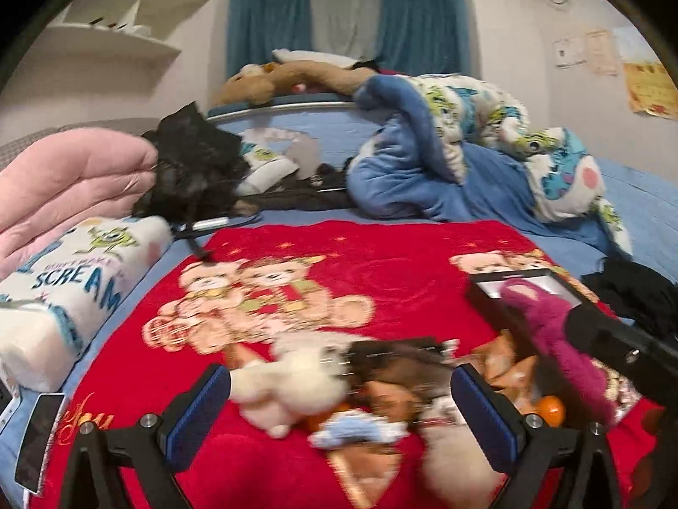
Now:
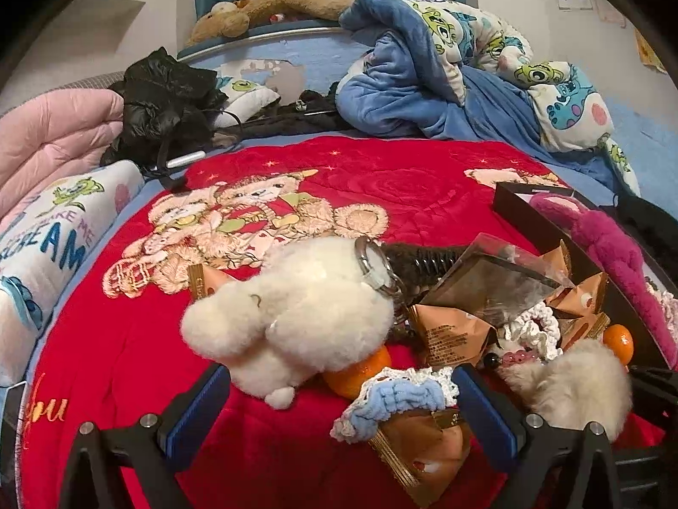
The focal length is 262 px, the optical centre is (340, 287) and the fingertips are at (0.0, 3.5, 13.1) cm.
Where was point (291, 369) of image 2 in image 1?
[286, 414]
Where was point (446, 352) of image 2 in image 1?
[383, 412]
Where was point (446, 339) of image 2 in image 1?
[384, 404]
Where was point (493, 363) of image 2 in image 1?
[416, 423]
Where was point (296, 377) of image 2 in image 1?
[289, 418]
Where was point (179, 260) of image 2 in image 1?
[209, 328]
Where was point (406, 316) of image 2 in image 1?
[363, 388]
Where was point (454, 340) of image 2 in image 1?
[388, 405]
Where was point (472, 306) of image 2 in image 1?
[409, 384]
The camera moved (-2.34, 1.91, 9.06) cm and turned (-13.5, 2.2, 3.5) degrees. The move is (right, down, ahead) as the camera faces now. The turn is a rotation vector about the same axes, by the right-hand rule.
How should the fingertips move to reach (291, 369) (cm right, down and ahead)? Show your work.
Match in image 1: (286, 414)
Lens distortion: too large to triangulate
Depth by eye: about 11.7 cm
Right of the camera: about -2.3 cm
Down from the camera: about 3.9 cm
Offset = (right, down, depth) - fingertips = (-2.3, 3.9, 11.7) - (0.0, 3.5, 13.1) = (-2.3, 0.4, -1.4) cm
If I closed now, would that point be between the fingertips? maybe
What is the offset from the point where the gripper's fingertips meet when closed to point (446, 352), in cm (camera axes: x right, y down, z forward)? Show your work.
Match in image 1: (383, 412)
Lens distortion: small
With the camera's turn undone = (383, 412) rotated by (13.5, -2.2, -3.5) degrees = (375, 340)
Parallax in x = 375 - 446 = -71 px
Pixels from centre = 375 - 340 = 35 px
Depth = (focal length * move right - pixels from centre * move ahead) / parallax = (262 * (-2.34) - 35 * 9.06) / (-71) = (-613.08 - 317.1) / (-71) = -930.18 / (-71) = 13.1 cm
Right of the camera: about 5.8 cm
Down from the camera: about 3.5 cm
Offset = (right, down, depth) - fingertips = (5.8, 3.5, 13.1) - (0.0, 3.5, 13.1) = (5.8, 0.0, 0.0) cm
If I closed now, would that point be between the fingertips? no
